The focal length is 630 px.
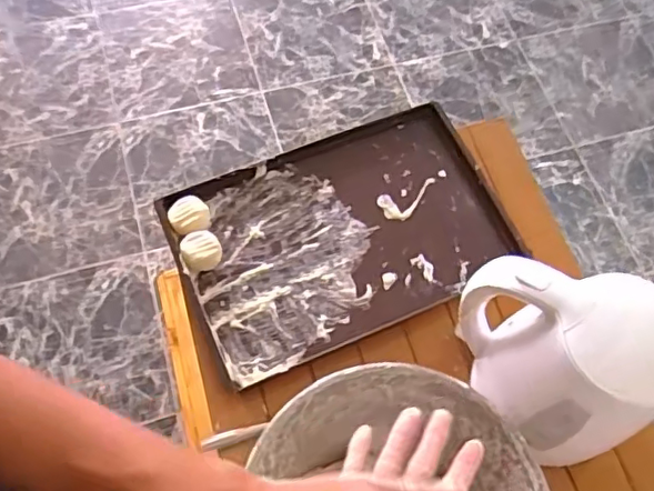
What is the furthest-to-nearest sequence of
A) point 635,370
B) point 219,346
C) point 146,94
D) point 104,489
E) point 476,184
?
point 146,94 → point 476,184 → point 219,346 → point 635,370 → point 104,489

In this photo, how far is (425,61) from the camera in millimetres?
1768

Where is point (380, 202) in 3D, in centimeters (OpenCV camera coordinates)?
(6.2, -5.0, 73.4)

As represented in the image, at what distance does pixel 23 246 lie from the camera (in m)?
1.503

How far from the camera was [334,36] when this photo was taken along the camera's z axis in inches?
70.51

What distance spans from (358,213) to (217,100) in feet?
3.544

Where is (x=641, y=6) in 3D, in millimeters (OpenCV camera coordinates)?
(957, -729, 1888)

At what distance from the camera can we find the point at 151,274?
1.485 m

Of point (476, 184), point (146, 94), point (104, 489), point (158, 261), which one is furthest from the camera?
point (146, 94)

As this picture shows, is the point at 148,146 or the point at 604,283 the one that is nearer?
the point at 604,283

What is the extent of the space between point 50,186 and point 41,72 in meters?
0.372

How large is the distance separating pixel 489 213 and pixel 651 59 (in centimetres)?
140.7

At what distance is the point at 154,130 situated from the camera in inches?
64.45

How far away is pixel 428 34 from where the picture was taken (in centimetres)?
180.4

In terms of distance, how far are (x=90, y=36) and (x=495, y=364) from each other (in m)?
1.580

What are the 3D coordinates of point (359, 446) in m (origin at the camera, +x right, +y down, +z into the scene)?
(0.023, 0.146, 0.459)

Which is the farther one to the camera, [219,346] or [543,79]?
[543,79]

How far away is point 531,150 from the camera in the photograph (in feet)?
5.542

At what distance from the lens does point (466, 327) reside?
62.0cm

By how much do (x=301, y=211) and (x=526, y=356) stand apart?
0.307 metres

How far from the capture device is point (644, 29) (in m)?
1.852

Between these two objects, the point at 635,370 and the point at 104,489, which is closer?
the point at 104,489

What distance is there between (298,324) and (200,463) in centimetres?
29.7
